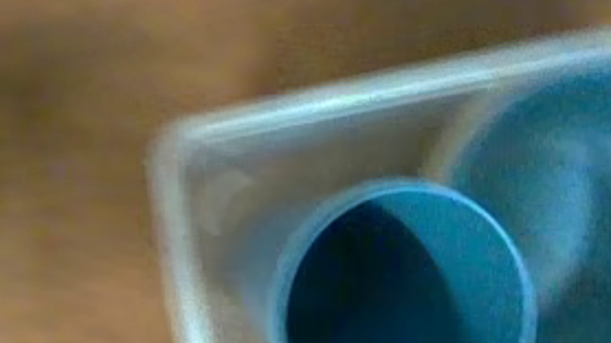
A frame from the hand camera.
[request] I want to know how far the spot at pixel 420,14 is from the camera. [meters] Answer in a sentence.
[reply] The spot at pixel 420,14 is at a depth of 0.446 meters.
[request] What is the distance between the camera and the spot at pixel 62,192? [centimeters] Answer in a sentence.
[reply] The depth of the spot at pixel 62,192 is 39.6 centimeters.
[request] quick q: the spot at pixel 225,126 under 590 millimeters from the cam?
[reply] Yes
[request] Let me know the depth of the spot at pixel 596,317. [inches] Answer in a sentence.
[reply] The spot at pixel 596,317 has a depth from the camera of 16.2 inches.
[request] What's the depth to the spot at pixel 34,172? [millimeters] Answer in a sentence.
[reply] The z-distance from the camera to the spot at pixel 34,172 is 394 millimeters.
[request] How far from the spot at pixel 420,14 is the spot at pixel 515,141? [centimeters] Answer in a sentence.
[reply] The real-world distance between the spot at pixel 515,141 and the spot at pixel 420,14 is approximately 9.7 centimeters.
